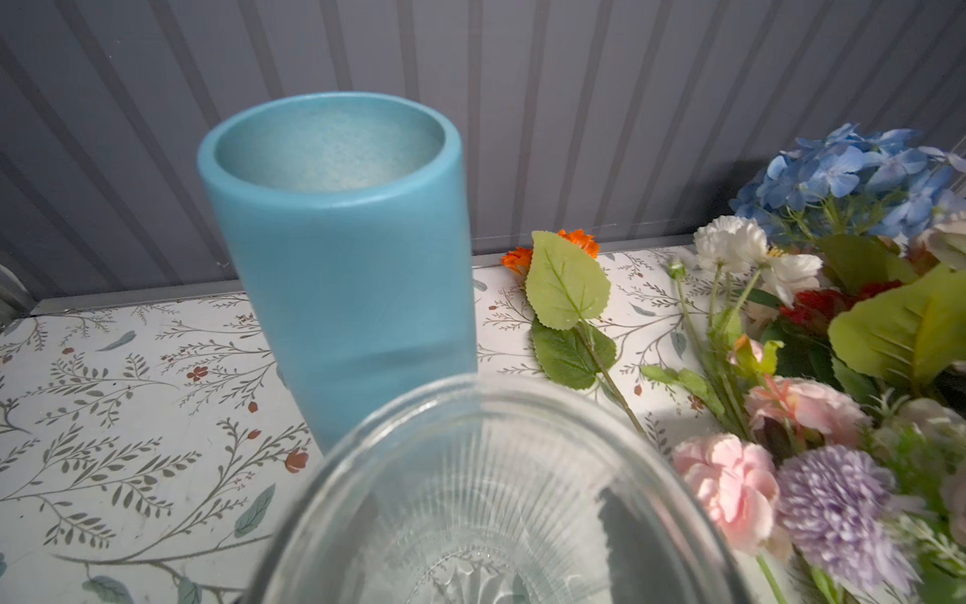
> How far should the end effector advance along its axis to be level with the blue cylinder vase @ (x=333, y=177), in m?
0.075 m
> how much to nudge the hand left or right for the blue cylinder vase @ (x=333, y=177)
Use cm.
left 5.5 cm
